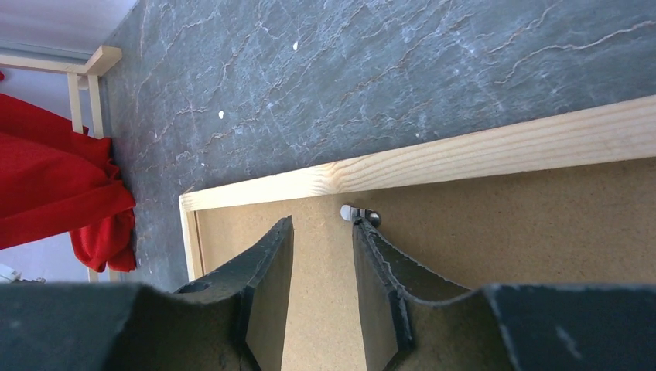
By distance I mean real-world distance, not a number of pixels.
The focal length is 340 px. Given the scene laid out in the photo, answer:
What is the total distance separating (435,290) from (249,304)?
0.04 meters

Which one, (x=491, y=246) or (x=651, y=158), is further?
(x=491, y=246)

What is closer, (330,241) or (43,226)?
(330,241)

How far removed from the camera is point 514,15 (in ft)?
0.36

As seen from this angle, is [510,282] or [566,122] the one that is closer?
[566,122]

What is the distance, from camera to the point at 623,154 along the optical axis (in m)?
0.08

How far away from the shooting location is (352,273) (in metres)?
0.16

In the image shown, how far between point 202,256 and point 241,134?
11.4 cm

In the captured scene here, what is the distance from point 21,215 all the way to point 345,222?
40.7 centimetres

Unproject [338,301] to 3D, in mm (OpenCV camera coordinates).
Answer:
(6, 59, 171)

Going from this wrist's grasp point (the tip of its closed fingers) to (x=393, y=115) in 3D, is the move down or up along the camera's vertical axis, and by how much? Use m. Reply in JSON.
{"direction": "up", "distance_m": 0.048}

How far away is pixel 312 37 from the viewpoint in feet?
0.58

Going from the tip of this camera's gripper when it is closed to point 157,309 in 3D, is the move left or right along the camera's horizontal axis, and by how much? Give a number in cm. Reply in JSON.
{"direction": "left", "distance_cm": 1.7}

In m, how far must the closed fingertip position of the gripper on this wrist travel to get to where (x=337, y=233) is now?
0.02

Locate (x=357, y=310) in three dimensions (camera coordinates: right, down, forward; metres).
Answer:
(0.015, 0.060, 0.163)

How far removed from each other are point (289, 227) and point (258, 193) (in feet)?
0.23

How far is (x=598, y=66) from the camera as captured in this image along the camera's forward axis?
0.312ft

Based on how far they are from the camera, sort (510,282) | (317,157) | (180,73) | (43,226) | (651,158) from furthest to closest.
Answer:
(43,226), (180,73), (317,157), (510,282), (651,158)

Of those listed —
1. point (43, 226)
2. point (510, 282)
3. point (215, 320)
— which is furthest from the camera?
point (43, 226)

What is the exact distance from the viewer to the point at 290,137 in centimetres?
20.0

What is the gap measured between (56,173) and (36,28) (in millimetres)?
237

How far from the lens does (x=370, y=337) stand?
94mm

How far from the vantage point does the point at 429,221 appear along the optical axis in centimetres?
13.2

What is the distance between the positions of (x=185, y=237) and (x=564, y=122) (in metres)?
0.28

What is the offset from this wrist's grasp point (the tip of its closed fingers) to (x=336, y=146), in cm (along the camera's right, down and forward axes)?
(0.7, -3.8, 2.3)

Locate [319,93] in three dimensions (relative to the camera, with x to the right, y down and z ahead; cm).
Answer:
(-0.4, -5.0, 17.9)

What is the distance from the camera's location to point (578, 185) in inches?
3.83
